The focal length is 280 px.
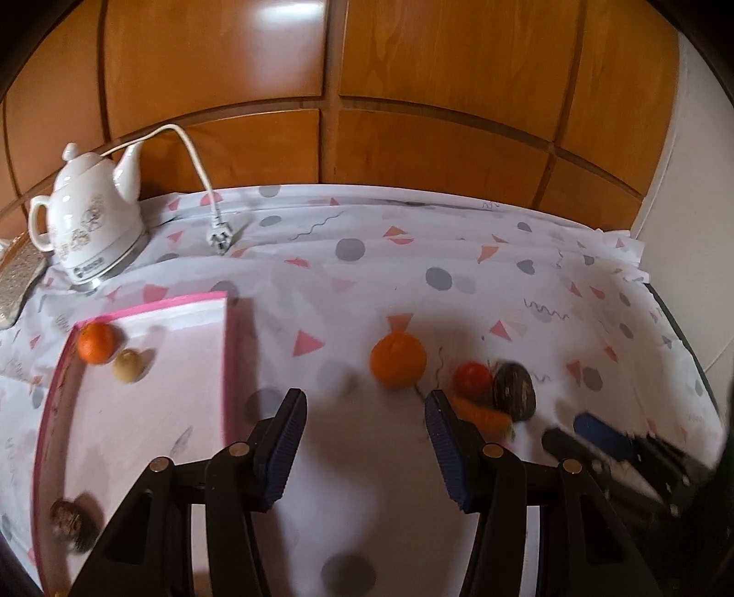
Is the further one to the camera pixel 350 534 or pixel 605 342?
pixel 605 342

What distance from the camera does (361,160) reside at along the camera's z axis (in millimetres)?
368

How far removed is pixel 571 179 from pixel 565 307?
0.30 meters

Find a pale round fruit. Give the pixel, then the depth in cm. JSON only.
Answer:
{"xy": [126, 365], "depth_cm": 15.8}

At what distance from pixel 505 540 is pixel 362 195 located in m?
0.41

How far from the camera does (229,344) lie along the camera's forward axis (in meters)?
0.18

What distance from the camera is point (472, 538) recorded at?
0.12 metres

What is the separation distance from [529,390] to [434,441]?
0.425 feet

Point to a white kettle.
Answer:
[87,221]

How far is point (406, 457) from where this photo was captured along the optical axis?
0.16m

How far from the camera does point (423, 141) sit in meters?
0.35

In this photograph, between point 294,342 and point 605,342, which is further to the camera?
point 605,342

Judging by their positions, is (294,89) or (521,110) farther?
(521,110)

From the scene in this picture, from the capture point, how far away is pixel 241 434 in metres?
0.16

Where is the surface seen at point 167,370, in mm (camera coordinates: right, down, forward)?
(-155, 39, 180)

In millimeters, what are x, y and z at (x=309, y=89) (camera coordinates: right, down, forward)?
(-72, -306, 276)

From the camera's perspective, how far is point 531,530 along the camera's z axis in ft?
0.41

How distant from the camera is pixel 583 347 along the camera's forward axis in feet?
0.81

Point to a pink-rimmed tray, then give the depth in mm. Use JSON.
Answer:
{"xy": [230, 349], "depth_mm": 183}

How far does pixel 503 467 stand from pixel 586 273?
421 mm
